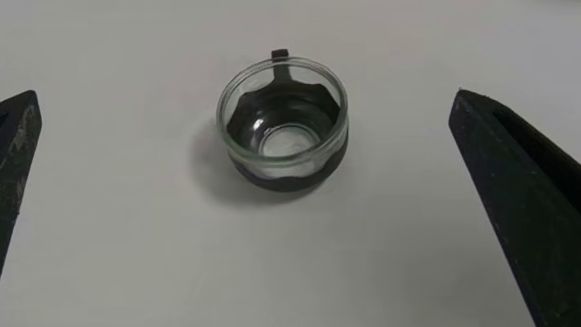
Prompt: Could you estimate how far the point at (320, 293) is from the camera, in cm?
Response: Estimated at 32.2 centimetres.

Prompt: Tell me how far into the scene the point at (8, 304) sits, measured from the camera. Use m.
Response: That's 0.334 metres.

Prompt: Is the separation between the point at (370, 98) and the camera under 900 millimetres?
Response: yes

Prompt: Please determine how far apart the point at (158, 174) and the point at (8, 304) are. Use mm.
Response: Close to 124 millimetres.

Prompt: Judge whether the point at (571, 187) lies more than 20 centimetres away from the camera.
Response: no

